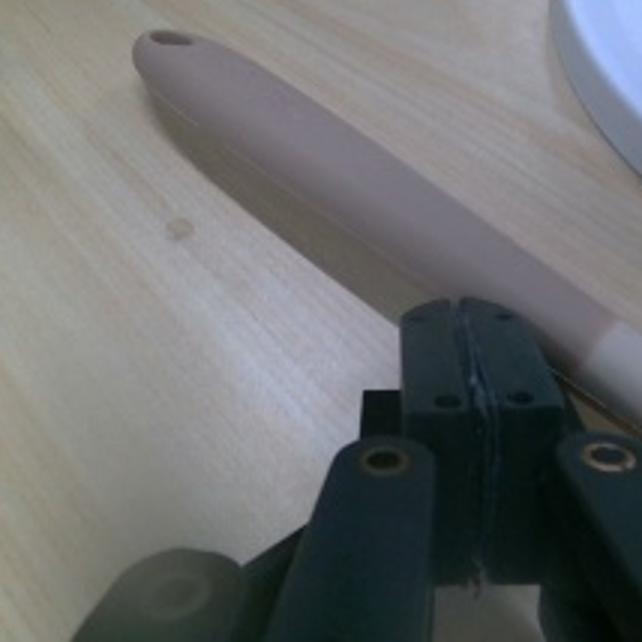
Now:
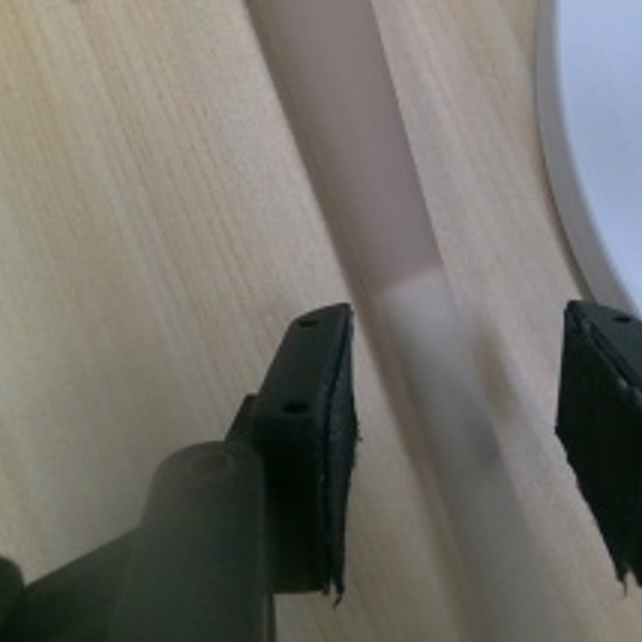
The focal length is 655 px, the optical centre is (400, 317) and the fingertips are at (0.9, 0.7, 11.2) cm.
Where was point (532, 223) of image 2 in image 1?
out of view
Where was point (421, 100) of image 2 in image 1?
[522, 195]
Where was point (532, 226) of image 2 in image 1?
out of view
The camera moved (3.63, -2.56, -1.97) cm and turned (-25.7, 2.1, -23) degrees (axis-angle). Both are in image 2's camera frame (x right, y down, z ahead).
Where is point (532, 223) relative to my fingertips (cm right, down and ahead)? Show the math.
Same point in image 1: out of view, so can't triangulate
Depth ≈ 13.6 cm
Right of the camera = (x − centre x) × depth / focal length = (532 − 400) × 13.6 / 655 = 2.7 cm
Down from the camera = (y − centre y) × depth / focal length = (223 − 317) × 13.6 / 655 = -2.0 cm
From the fingertips = (right, down, depth) − fingertips = (2.7, -2.0, 13.6) − (0.9, 0.7, 11.2) = (1.8, -2.7, 2.4) cm
Would the fingertips close on that exact spot? no
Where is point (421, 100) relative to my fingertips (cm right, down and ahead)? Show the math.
Same point in image 1: (522, 195)
Lens distortion: small
With the camera's turn undone = (522, 195) rotated by (25.7, -2.1, 23) degrees = (629, -80)
Disparity in x = 629 − 421 = 208 px
Pixels from centre = 629 − 400 = 229 px
Depth = (focal length × move right − pixels from centre × move ahead) / disparity = (655 × 3.63 − 229 × (-1.97)) / 208 = (2377.65 − (-451.13)) / 208 = 2828.78 / 208 = 13.6 cm
Right of the camera = (x − centre x) × depth / focal length = (421 − 400) × 13.6 / 655 = 0.4 cm
Down from the camera = (y − centre y) × depth / focal length = (100 − 317) × 13.6 / 655 = -4.5 cm
From the fingertips = (right, down, depth) − fingertips = (0.4, -4.5, 13.6) − (0.9, 0.7, 11.2) = (-0.5, -5.2, 2.4) cm
Would the fingertips close on that exact spot? no
